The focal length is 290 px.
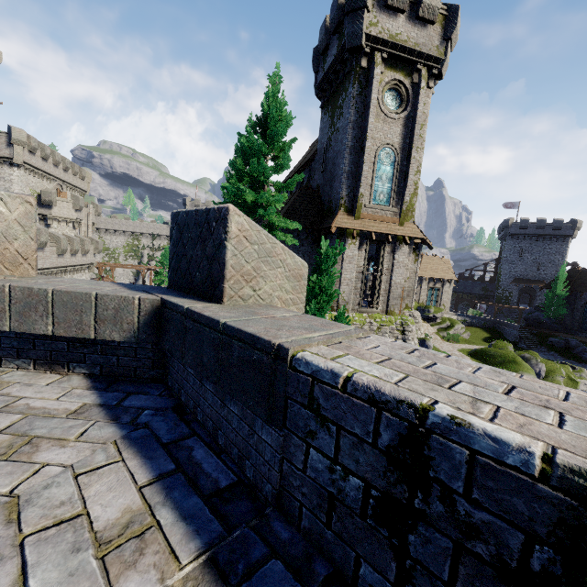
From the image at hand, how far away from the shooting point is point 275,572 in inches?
57.7

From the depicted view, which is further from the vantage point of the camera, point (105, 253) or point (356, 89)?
point (105, 253)

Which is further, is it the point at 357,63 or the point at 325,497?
the point at 357,63

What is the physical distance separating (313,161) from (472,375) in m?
26.1

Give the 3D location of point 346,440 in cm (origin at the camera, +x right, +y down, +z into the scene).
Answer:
(26, 74, 147)

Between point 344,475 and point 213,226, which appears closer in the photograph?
point 344,475

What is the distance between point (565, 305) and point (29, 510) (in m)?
55.4

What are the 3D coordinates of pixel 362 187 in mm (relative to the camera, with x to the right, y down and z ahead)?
(4461, -6824, 18906)

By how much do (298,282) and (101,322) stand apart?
2.20m

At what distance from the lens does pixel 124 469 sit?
2.06 m

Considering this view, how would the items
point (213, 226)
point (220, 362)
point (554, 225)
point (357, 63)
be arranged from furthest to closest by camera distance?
point (554, 225) > point (357, 63) > point (213, 226) > point (220, 362)

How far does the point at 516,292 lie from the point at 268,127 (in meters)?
63.7

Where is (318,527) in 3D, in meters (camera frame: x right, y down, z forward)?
(0.14, 1.28, 1.60)

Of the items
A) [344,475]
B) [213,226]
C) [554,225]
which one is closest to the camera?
[344,475]

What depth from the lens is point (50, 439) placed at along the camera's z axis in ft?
7.54

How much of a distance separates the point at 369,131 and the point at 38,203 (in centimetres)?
4540

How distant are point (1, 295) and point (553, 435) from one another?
4.48 meters

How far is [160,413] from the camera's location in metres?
2.79

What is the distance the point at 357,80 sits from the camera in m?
18.4

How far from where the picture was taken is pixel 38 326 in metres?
3.09

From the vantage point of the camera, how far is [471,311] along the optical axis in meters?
52.2

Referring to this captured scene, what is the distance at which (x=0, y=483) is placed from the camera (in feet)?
5.99

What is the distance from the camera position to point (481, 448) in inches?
41.5
